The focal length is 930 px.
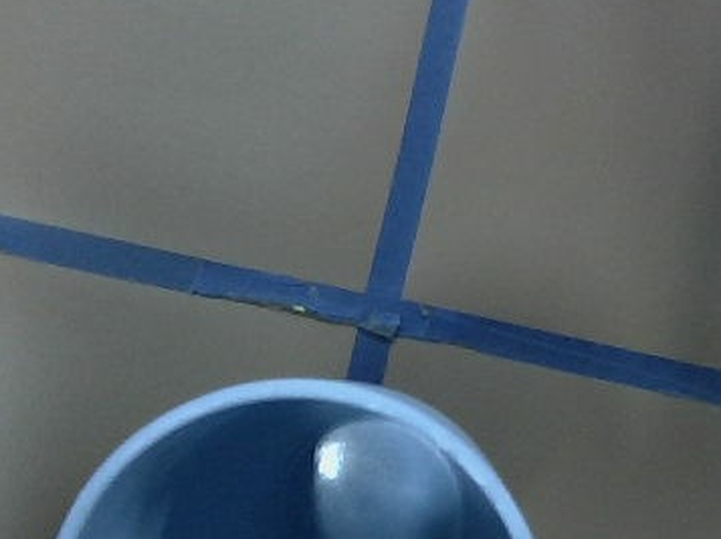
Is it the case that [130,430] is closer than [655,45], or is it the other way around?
[130,430]

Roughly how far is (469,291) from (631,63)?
9.1 cm

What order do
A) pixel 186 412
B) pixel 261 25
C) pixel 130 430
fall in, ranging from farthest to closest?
pixel 261 25 > pixel 130 430 > pixel 186 412

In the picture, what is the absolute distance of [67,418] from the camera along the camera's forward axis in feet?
0.885

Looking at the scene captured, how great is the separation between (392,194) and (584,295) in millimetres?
68

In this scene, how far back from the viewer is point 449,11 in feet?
0.974

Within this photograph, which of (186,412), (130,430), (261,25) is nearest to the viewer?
(186,412)

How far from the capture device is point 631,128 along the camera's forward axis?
0.297 metres

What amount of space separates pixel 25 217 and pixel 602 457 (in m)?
0.186

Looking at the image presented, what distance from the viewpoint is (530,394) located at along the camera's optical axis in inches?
11.10

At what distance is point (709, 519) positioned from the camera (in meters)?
0.282

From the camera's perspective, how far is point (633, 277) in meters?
0.290

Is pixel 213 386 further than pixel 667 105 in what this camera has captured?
No

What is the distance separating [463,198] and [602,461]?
0.092 metres

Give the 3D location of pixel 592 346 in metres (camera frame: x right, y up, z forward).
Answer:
(0.072, -0.024, 0.284)

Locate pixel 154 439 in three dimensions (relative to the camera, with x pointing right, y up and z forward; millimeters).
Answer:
(-35, -29, 159)

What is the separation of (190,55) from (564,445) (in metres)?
0.163

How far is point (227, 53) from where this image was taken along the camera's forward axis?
11.40 inches

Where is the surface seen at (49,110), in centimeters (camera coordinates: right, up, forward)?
(-9.0, 4.6, 28.2)

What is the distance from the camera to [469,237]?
0.944ft

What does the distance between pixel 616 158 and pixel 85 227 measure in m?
0.163

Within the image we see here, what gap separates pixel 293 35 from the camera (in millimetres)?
292
